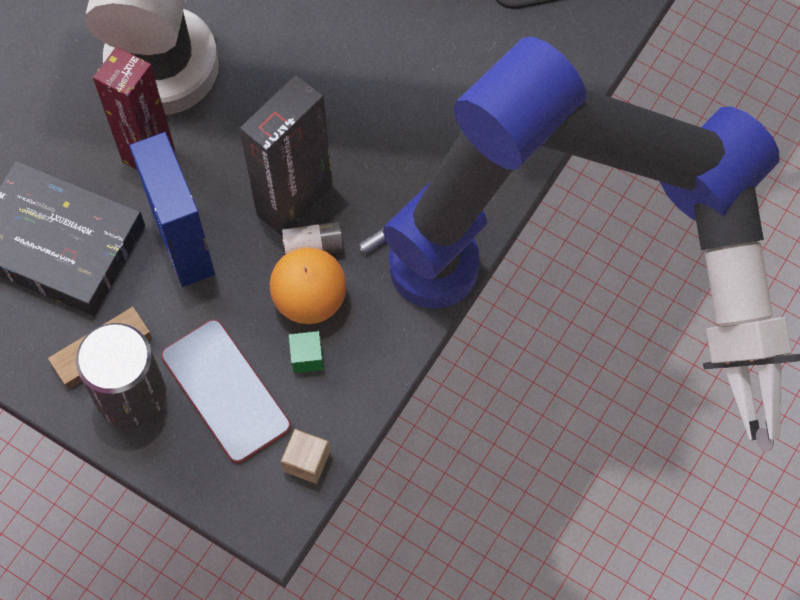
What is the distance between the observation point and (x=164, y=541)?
242.4 centimetres

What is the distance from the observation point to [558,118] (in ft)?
4.226

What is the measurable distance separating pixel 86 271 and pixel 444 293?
1.231 ft

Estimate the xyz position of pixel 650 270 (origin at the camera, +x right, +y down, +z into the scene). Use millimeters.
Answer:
(397, -47, 2589)

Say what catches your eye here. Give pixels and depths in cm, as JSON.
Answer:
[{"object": "battery", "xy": [314, 238], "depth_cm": 172.7}]

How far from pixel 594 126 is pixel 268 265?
21.18 inches

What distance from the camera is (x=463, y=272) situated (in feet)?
5.603

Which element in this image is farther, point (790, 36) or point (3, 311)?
point (790, 36)

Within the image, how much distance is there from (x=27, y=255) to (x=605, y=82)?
66.4 centimetres

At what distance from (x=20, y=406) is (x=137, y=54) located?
39.5 cm

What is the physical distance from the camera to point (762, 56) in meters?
2.740

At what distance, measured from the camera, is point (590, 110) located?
1311mm

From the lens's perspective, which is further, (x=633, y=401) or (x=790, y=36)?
(x=790, y=36)

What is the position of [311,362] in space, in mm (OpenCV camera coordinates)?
(-91, 64, 1680)

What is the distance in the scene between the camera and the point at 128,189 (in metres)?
1.788

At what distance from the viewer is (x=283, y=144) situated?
63.23 inches

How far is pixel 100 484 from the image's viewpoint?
245.9 cm

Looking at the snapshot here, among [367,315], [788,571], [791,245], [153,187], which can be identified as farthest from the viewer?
[791,245]
